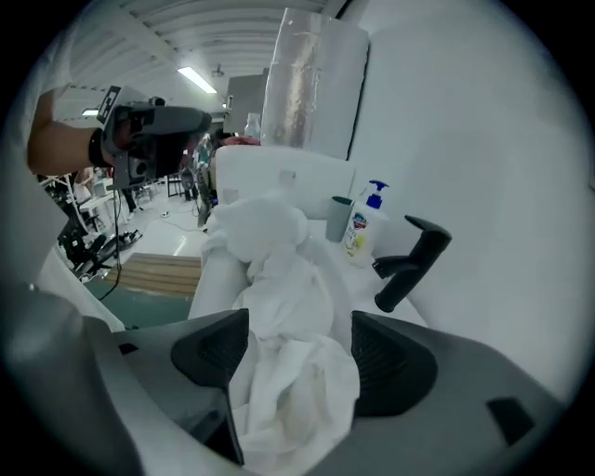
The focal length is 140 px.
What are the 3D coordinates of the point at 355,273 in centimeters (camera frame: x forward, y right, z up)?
(32.0, 13.8, -7.9)

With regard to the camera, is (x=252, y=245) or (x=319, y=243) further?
(x=319, y=243)

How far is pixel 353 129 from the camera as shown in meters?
0.475

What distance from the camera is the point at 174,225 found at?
6.606 ft

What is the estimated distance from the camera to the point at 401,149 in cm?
28.8

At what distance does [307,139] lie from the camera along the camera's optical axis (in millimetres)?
475

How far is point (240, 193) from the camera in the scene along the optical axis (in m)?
0.474

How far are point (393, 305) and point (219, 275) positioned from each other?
0.339 metres

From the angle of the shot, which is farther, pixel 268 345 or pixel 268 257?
pixel 268 257

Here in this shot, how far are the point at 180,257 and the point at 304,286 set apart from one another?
1799 millimetres

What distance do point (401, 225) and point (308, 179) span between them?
34.2cm

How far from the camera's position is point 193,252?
157.0cm

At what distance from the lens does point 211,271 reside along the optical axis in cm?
24.4

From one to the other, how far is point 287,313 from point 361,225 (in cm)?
23.7

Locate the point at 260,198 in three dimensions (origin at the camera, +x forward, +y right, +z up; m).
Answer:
(0.311, -0.087, 0.099)

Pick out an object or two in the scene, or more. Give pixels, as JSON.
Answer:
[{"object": "bunched towel", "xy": [287, 372]}]

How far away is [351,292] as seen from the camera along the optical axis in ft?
0.907

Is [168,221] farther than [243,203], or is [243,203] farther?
[168,221]
